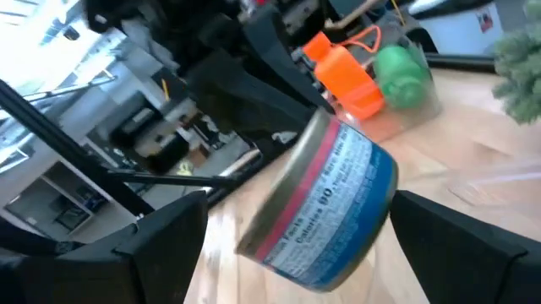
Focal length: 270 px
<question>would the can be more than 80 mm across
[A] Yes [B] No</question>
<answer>B</answer>
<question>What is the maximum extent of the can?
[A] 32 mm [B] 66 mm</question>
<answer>B</answer>
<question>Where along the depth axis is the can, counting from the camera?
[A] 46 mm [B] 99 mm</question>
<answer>B</answer>
